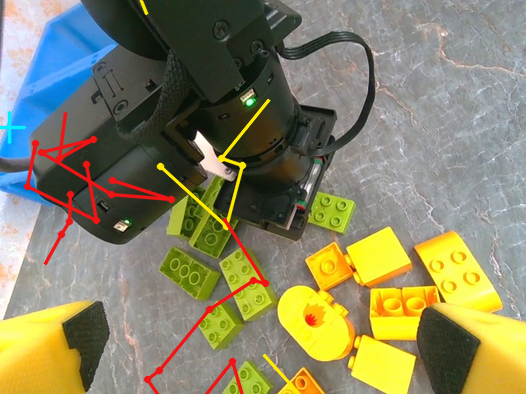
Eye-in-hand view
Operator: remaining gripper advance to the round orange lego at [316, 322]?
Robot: 116 mm
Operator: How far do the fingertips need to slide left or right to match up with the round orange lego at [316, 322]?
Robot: Right: 42 mm
